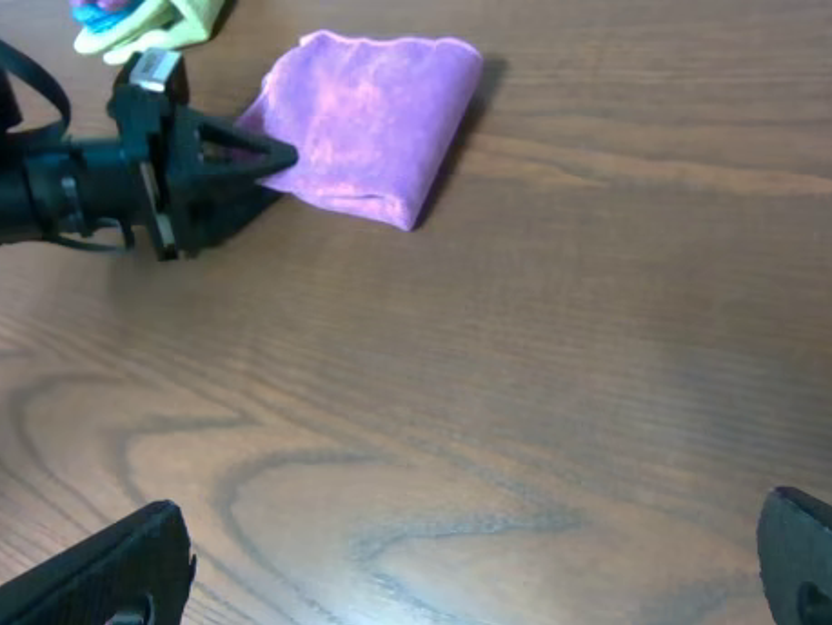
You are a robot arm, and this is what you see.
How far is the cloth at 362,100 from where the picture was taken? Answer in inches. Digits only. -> 15.4
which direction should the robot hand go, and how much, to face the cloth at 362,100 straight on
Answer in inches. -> 2.6 left, 1.7 up
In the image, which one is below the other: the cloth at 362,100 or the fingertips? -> the fingertips
